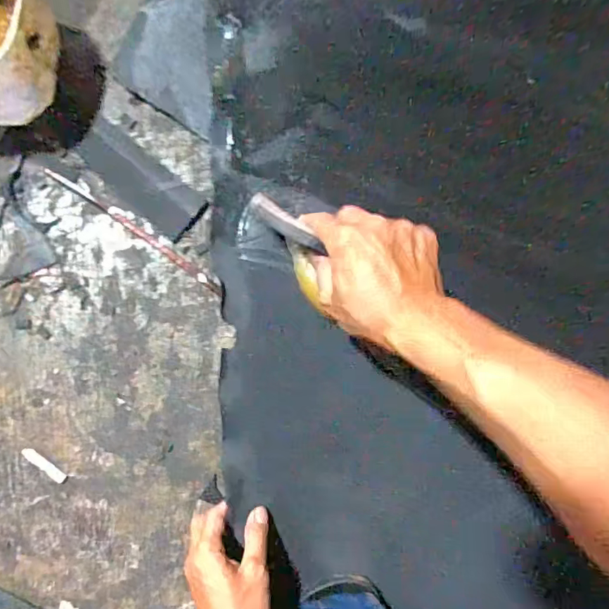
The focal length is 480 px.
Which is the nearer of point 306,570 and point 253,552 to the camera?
point 253,552

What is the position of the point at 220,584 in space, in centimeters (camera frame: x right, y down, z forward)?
(-6.8, 22.8, 35.7)

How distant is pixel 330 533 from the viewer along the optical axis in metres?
0.447

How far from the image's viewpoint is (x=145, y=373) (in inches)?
18.18

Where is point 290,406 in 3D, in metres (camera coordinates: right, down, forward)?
(-0.015, 0.101, 0.464)

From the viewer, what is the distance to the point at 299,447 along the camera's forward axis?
462 millimetres

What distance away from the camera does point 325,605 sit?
42.6cm

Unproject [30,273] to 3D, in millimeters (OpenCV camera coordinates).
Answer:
(-270, -30, 455)

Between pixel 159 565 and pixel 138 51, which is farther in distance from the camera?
pixel 138 51

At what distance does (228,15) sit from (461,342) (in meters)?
0.381

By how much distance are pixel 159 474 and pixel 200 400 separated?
0.086 meters

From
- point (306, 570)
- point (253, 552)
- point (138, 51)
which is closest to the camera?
point (253, 552)

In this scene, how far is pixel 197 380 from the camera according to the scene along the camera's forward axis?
466mm

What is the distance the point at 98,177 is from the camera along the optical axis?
0.469 m

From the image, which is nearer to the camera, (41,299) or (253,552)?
(253,552)

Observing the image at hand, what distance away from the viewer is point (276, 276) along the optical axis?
47.0 cm

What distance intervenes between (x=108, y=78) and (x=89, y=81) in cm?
1.8

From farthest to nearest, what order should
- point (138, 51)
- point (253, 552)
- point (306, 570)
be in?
point (138, 51) → point (306, 570) → point (253, 552)

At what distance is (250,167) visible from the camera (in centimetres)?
47.3

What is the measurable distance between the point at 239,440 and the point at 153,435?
0.089 meters

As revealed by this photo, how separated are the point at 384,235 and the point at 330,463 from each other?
0.225 m

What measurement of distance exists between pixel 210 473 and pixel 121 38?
1.389 ft

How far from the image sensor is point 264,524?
41.4 centimetres
